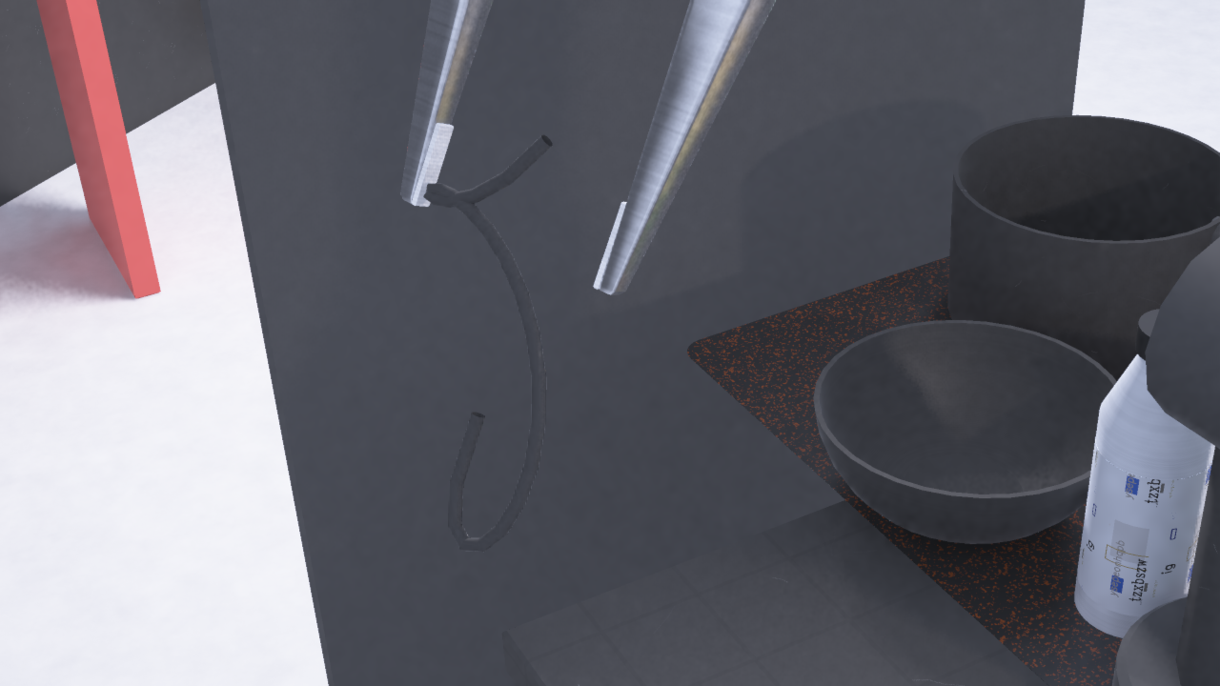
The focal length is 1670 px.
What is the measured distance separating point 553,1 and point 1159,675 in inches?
22.73

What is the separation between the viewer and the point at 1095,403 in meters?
0.899

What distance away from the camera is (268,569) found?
2.333 meters

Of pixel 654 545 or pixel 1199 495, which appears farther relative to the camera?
pixel 654 545

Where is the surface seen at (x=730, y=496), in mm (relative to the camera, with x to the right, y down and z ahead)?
(100, 127, 1381)

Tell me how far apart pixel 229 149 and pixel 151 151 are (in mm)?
2565

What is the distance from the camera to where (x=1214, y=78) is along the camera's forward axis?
3.553m

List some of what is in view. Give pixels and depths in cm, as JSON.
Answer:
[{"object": "bowl", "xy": [964, 427], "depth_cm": 94.4}]

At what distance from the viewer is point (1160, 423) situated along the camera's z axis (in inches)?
29.40

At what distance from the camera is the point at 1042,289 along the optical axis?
0.975 metres

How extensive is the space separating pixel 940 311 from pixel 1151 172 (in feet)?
0.543

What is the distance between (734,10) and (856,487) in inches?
19.65

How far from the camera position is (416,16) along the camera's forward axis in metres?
1.044

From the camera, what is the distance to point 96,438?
8.596 feet

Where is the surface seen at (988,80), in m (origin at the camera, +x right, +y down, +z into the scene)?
(0.295, -0.204, 1.300)

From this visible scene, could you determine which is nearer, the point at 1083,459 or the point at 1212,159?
the point at 1083,459

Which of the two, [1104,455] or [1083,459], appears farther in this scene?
[1083,459]

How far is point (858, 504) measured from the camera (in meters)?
0.908
